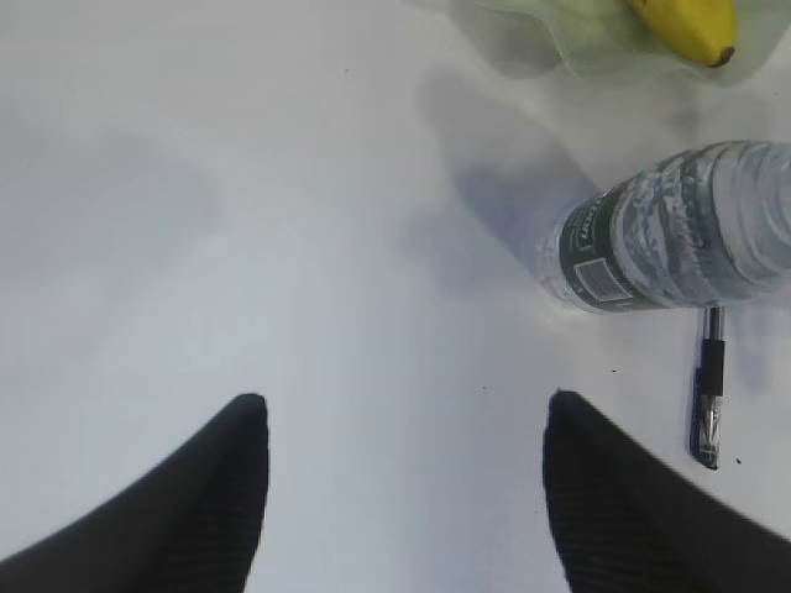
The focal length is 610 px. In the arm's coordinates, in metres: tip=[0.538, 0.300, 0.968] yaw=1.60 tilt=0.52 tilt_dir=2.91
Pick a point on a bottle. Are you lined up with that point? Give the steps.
Bottle: at (668, 241)
Spot straight below the gripper: (346, 388)
Offset right in the image ≈ 0.107 m
Offset up in the image ≈ 0.058 m
Image right, in the arm's axes = (cos(yaw), sin(yaw)) = (cos(1.60), sin(1.60)) = (-0.029, 1.000)
Image up, in the arm's axes = (-sin(yaw), cos(yaw)) = (-1.000, -0.029)
Move = offset right × image right + offset up × image up = 0.107 × (-0.029, 1.000) + 0.058 × (-1.000, -0.029) = (-0.061, 0.105) m
New position = tip + move = (0.538, 0.300) + (-0.061, 0.105) = (0.477, 0.405) m
Length of the move = √((-0.061)² + 0.105²) = 0.121 m
Lined up (within 0.02 m)? 0.121 ≥ 0.02, so no
